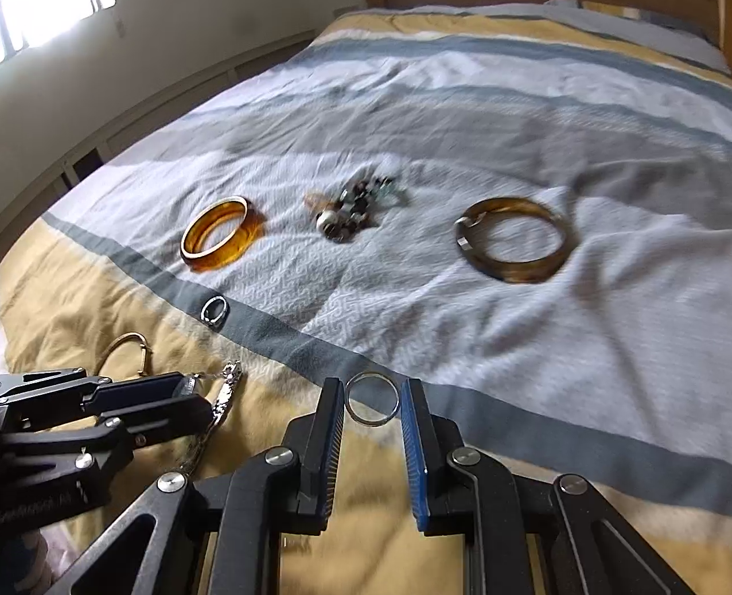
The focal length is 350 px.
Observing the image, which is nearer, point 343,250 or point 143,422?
point 143,422

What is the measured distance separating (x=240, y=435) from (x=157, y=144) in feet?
2.41

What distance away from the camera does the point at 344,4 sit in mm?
1494

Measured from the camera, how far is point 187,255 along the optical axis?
261 mm

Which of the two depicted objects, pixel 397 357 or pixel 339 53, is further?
pixel 339 53

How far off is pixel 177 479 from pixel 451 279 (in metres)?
0.17

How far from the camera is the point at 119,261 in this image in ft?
0.92

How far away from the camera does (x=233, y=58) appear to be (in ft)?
4.60

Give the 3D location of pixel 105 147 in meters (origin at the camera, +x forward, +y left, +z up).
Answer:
(1.066, 1.072, 0.614)

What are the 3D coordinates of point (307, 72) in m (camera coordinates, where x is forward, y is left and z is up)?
(0.793, 0.157, 0.595)

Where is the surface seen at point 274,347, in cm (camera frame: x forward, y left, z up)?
(18.4, 4.9, -2.7)

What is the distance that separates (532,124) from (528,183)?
0.13 meters

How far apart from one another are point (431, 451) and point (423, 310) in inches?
4.24

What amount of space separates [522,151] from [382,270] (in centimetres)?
18.4

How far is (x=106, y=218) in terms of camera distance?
1.278 feet

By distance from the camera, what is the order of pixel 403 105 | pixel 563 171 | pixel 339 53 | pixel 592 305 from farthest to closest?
pixel 339 53 → pixel 403 105 → pixel 563 171 → pixel 592 305

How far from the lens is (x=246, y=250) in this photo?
0.826ft

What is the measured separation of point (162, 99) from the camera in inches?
47.03

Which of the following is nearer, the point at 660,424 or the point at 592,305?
the point at 660,424

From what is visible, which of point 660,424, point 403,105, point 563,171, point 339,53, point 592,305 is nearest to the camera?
point 660,424

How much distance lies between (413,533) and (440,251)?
15.7cm

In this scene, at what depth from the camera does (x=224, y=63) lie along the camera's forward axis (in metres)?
1.37

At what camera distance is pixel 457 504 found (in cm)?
6.7
